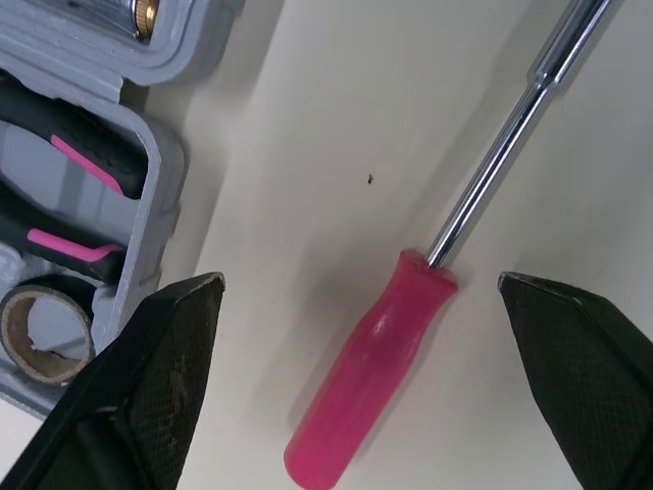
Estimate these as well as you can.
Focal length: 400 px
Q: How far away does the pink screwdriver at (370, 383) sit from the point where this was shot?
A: 11.3 cm
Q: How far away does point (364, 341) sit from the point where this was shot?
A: 11.3 cm
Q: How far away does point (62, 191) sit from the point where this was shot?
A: 13.3 cm
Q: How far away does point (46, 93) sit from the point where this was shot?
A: 11.4 cm
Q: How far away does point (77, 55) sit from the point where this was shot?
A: 10.5 cm
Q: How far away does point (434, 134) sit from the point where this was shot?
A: 10.9 cm
